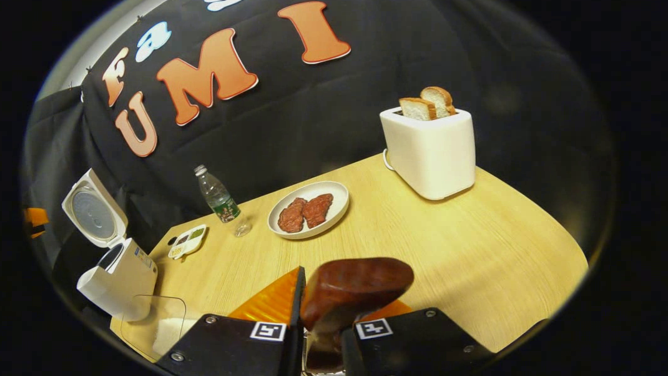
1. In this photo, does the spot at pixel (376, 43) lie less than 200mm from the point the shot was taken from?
no
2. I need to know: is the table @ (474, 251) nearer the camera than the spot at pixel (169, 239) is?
yes
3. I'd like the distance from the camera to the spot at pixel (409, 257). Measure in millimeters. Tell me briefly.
Depth: 267mm.
